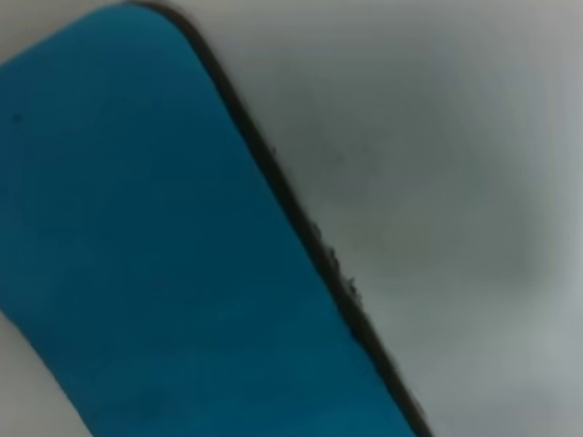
Q: What is the depth value of the spot at pixel (542, 372)?
A: 165 millimetres
Q: How far is the spot at pixel (542, 114) to the spot at pixel (542, 372)?
A: 49 millimetres
Q: What's the spatial distance between the spot at pixel (573, 16) and the spot at pixel (561, 159)?
A: 24 millimetres
